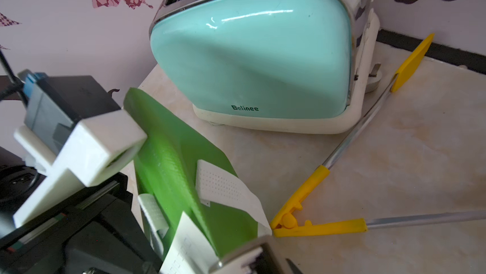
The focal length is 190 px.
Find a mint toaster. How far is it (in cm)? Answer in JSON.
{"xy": [267, 63], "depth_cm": 20.2}
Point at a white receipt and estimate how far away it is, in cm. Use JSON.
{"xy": [180, 261], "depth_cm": 11.5}
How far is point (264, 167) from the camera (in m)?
0.313
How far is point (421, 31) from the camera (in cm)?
27.8
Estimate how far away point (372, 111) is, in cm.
25.5
